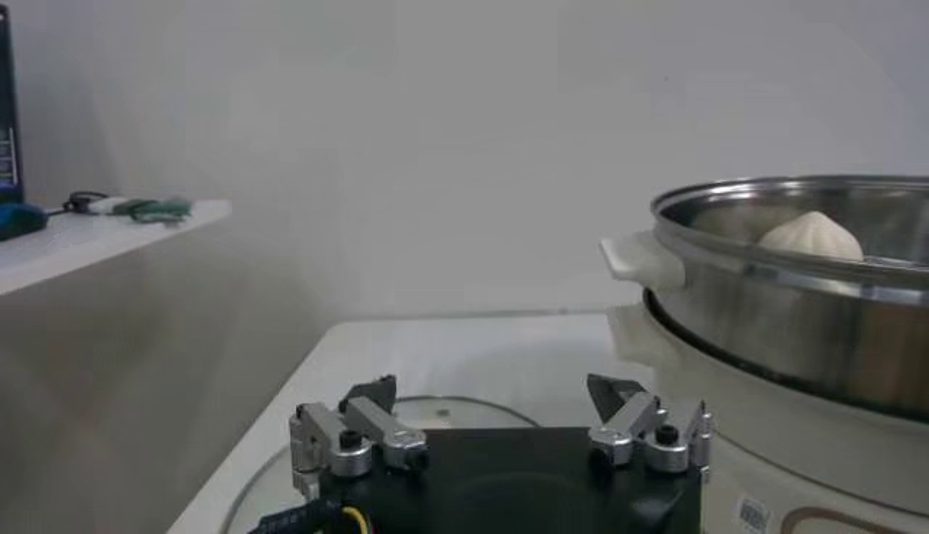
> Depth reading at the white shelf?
16.6 inches
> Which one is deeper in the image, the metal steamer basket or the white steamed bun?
The white steamed bun
